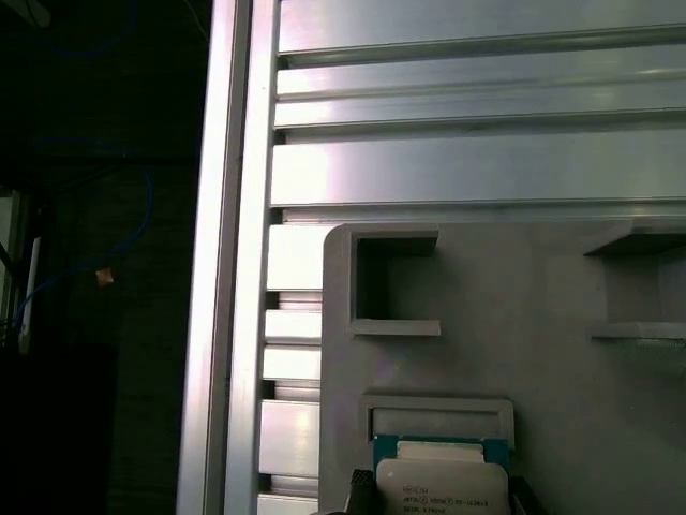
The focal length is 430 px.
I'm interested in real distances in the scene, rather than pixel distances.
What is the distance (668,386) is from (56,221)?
1.278m

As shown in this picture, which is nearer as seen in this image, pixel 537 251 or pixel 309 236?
pixel 537 251

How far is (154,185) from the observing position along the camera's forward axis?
1.074m

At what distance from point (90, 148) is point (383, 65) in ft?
3.796

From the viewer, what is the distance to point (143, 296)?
1042mm

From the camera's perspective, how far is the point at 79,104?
112.9 centimetres

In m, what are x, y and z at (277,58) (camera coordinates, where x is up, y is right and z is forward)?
(0.098, -0.031, 0.202)

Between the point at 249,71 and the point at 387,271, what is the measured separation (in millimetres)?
118

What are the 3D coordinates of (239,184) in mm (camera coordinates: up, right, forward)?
(36, -47, 196)

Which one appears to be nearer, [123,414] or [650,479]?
[650,479]

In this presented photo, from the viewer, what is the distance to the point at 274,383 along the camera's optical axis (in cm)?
18.5

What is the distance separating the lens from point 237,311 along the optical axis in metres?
0.189

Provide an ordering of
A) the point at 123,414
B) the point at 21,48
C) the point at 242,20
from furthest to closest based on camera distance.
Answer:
the point at 21,48 → the point at 123,414 → the point at 242,20

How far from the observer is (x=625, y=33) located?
0.609 feet

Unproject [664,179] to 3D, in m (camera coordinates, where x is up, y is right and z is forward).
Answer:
(0.035, 0.137, 0.178)

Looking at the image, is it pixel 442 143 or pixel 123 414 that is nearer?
pixel 442 143

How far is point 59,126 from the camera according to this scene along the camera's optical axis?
1.127m

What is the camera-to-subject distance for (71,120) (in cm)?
112.5

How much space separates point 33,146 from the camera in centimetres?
112.4

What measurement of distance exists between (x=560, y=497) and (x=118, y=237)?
1129 mm

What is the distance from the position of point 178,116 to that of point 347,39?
1.030m

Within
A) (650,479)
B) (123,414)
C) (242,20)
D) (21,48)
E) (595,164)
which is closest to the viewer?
(650,479)

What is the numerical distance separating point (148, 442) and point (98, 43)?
106.3cm
